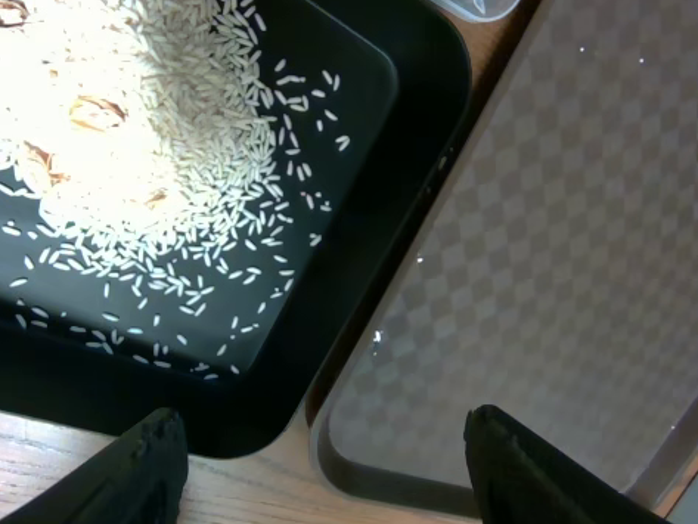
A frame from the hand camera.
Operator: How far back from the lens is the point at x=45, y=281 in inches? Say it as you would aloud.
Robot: seven inches
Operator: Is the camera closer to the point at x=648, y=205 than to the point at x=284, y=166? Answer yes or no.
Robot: no
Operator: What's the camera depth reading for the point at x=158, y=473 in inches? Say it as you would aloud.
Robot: three inches
